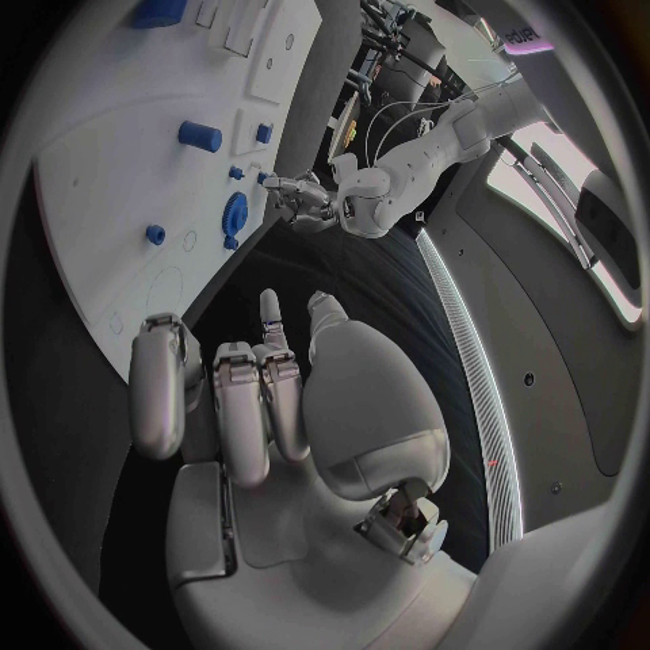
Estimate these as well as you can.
how far away is the surface at (182, 272) from the camera in this shot
Give it in mm.

199 millimetres

Find which of the surface at (209, 262) and the surface at (268, 129) lies farther from the camera.

the surface at (209, 262)

please estimate depth for the surface at (191, 155)
Give it in mm.

122 millimetres

Estimate how far from the lens the surface at (264, 160) is. Give it in mm.

287 millimetres

Give me the depth of the surface at (230, 226). Give it in mm.

261 millimetres

